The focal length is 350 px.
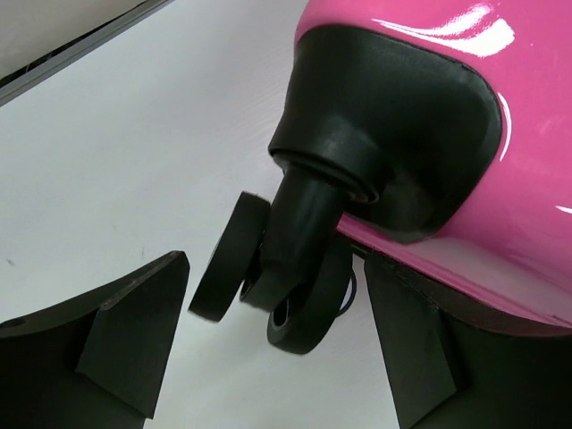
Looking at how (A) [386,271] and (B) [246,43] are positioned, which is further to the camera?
(B) [246,43]

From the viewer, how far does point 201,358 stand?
312 mm

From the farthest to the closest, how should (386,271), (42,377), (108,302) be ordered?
1. (386,271)
2. (108,302)
3. (42,377)

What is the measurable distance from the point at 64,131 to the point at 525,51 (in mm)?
393

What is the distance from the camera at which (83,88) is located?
1.171ft

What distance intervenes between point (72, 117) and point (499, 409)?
0.413 metres

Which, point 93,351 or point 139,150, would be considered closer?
point 93,351

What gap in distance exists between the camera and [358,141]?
102 millimetres

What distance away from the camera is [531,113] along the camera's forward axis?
93 millimetres

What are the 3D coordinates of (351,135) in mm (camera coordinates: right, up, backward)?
(18, 24, -102)

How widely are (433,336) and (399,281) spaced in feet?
0.082

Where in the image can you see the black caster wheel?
(295, 308)

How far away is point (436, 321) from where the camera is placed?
82mm

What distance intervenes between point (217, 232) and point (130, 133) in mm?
136

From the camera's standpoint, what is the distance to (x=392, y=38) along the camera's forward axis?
98 millimetres

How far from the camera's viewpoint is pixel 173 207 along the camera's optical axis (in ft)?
1.092

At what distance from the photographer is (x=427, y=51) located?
0.097 m

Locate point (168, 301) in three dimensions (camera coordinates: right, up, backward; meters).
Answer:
(-0.045, -0.030, -0.129)
